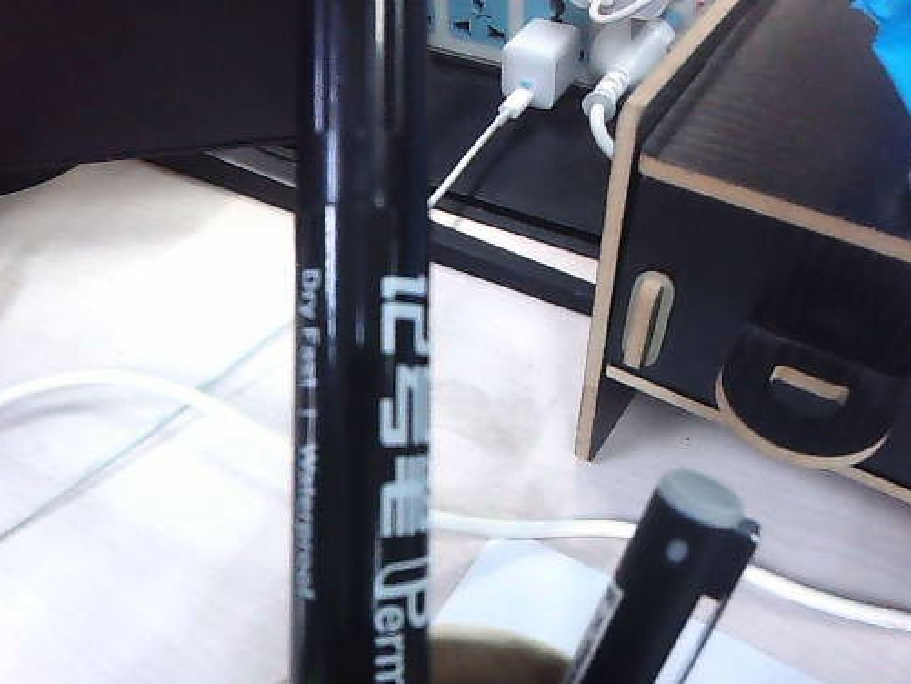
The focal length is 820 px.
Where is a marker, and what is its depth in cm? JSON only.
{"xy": [357, 457], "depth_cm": 9.1}
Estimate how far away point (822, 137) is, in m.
0.179
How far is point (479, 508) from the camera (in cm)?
25.7
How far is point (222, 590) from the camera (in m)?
0.242
